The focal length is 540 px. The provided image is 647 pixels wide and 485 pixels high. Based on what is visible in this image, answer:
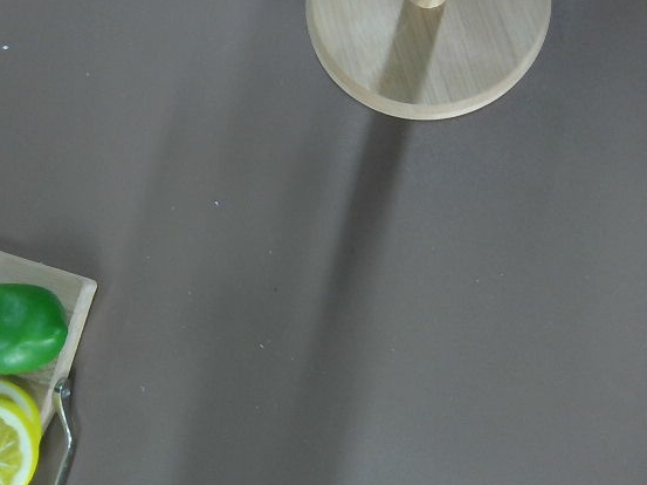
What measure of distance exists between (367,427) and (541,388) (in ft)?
0.327

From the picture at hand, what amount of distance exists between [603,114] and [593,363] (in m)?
0.145

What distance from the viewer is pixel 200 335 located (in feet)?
1.059

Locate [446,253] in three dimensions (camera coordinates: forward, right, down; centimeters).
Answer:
(31.8, 7.2, 0.6)

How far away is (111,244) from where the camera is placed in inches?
13.12

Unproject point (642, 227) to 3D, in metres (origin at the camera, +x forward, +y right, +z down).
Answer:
(0.311, 0.183, -0.008)

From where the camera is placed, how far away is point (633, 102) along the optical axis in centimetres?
32.0

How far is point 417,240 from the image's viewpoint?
320 millimetres

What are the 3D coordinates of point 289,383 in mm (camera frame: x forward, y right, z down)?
(316, -20, 82)

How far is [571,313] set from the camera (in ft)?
1.013

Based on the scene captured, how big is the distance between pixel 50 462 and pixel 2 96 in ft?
0.759

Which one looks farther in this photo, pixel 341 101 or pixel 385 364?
pixel 341 101

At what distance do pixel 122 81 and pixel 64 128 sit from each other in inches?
1.86

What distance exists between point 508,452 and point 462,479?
29 mm

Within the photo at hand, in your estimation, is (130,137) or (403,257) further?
(130,137)

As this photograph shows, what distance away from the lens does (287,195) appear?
0.329 meters

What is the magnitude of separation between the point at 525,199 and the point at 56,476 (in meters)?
0.319

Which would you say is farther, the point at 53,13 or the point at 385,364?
the point at 53,13

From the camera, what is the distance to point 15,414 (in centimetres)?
29.5

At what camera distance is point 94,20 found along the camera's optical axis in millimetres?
351

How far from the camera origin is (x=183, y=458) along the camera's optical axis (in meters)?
0.315
